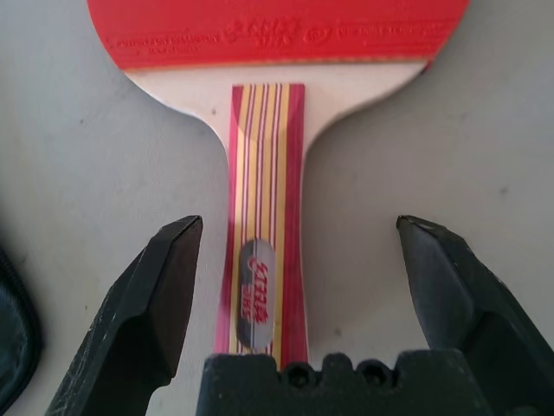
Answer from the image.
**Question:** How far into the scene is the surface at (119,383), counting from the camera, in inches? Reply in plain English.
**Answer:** The depth is 2.7 inches.

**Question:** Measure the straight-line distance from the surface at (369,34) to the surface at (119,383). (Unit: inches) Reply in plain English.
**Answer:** Roughly 5.0 inches in a straight line.

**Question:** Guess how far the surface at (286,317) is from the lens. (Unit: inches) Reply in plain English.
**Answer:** Looks like 4.2 inches.

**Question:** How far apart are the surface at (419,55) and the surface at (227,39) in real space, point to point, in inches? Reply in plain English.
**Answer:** About 2.7 inches apart.

